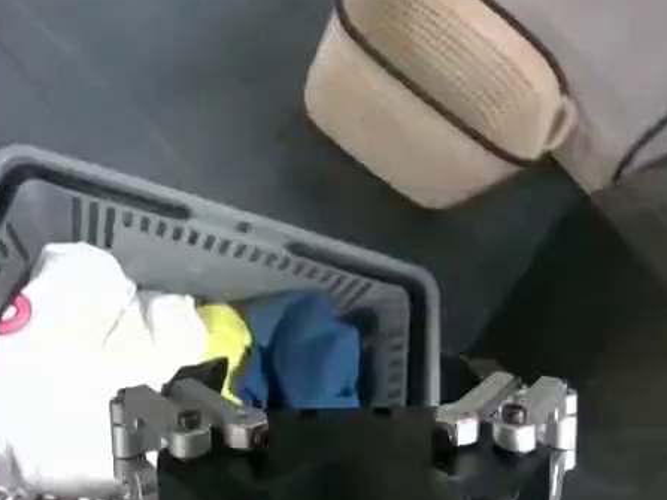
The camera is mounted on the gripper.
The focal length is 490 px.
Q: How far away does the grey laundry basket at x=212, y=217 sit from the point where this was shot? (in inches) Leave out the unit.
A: 18
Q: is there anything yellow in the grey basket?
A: yes, a yellow cloth
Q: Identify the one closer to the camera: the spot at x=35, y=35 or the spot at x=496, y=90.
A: spot at x=35, y=35
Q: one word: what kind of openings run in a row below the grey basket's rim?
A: slots
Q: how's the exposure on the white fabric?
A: It's overexposed, with most of the fabric detail washed out.
